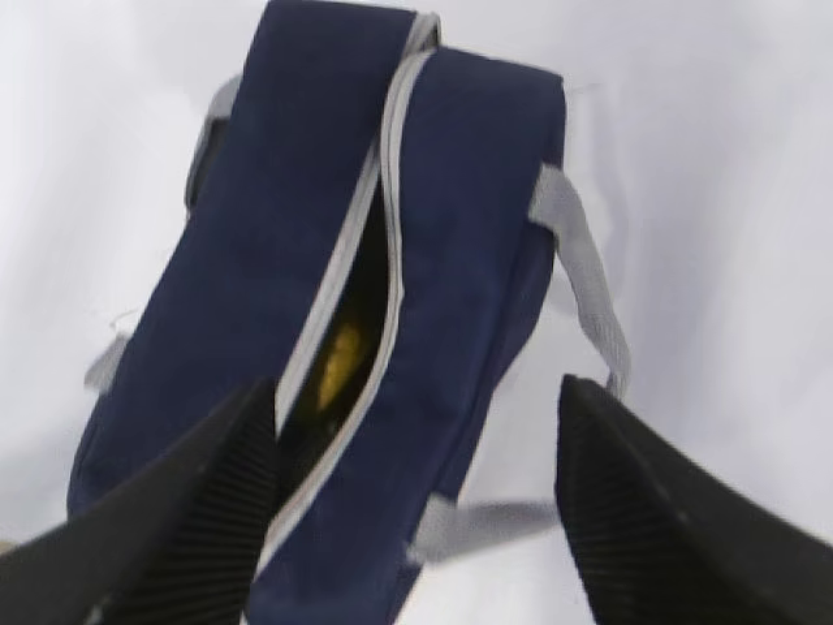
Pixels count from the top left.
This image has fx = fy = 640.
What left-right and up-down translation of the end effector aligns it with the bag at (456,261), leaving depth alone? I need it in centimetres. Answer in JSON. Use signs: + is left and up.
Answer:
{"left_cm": -1.5, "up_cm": 0.0}
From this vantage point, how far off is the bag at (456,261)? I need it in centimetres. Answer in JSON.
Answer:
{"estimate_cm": 19.5}
